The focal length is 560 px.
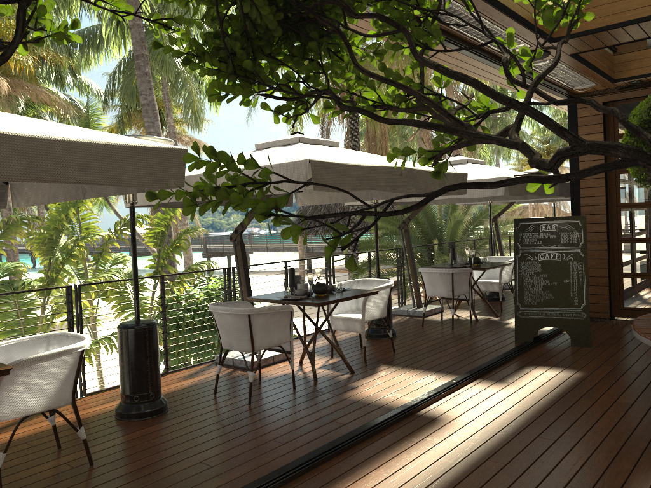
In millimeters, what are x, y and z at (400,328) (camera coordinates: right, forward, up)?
(982, 7412, -1258)

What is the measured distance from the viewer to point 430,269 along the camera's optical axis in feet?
24.0

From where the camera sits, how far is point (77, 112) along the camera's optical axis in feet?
111

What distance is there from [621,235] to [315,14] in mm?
7412

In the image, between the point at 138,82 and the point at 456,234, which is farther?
the point at 456,234

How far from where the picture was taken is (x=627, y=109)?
7230mm

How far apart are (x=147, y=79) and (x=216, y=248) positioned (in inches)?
1383

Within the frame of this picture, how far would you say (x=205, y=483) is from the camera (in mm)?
3166

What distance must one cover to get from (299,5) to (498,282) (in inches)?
311

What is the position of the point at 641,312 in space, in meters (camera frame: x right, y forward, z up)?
(4.04, 7.20, -1.01)

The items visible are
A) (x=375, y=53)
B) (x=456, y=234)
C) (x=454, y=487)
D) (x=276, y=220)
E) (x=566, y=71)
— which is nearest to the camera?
(x=276, y=220)

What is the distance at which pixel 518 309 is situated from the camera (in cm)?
634

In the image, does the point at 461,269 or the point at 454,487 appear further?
the point at 461,269

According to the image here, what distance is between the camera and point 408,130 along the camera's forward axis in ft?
156

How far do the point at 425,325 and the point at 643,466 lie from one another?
14.7 feet

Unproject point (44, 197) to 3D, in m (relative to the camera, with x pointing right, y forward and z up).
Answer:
(-2.09, 4.19, 0.26)

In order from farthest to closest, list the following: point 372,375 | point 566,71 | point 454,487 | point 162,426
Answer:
point 566,71
point 372,375
point 162,426
point 454,487

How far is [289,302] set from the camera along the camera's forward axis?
5088 millimetres

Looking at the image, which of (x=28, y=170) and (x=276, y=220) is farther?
(x=28, y=170)

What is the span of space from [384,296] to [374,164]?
1937 mm

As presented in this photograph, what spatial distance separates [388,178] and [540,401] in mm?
2079

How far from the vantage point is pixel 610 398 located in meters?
4.32

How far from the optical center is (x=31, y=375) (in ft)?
10.5
